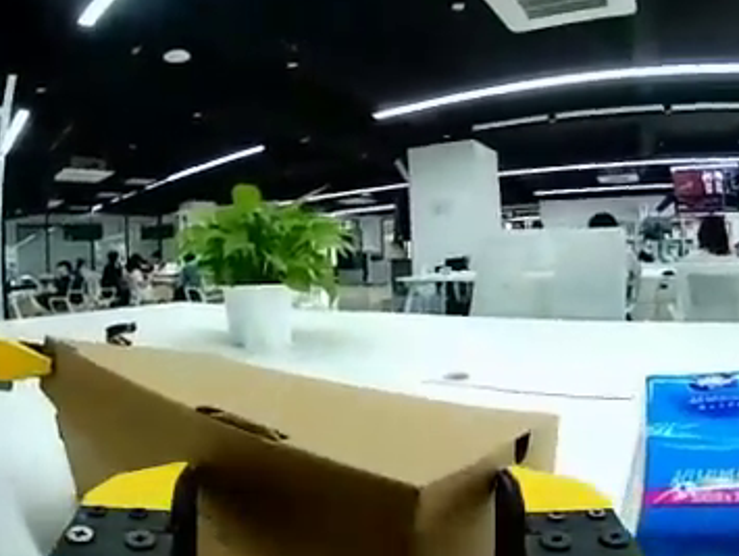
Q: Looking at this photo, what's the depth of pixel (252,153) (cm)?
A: 541 cm
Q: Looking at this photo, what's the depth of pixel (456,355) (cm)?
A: 76 cm
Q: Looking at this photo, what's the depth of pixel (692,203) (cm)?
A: 268 cm
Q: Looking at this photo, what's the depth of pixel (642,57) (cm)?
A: 290 cm
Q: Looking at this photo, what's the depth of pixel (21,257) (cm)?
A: 465 cm
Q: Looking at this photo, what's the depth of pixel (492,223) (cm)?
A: 585 cm
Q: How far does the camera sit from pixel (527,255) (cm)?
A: 122 cm
